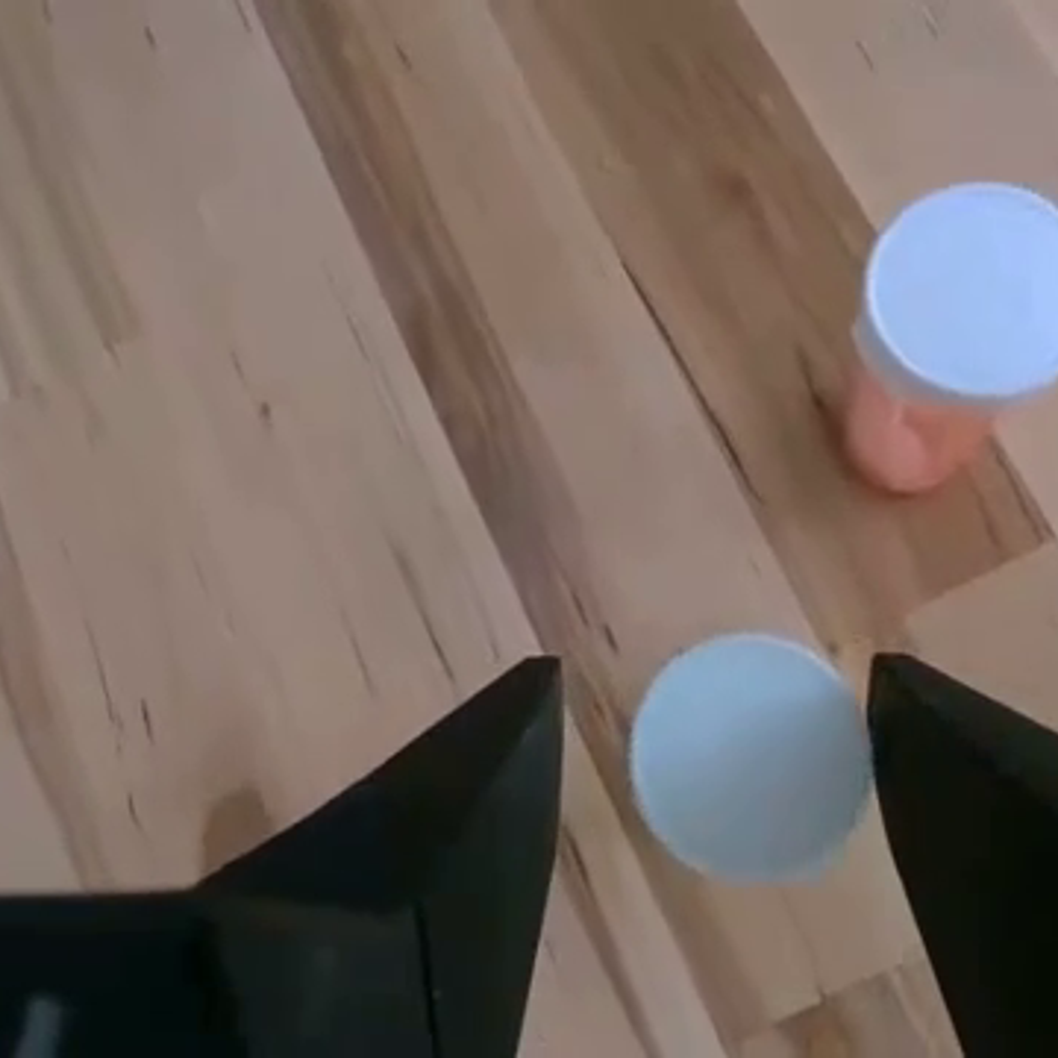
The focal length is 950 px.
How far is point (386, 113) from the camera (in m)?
0.189
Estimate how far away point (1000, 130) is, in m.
0.171
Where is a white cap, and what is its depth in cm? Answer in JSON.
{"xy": [983, 292], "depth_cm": 10.5}
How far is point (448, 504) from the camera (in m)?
0.173
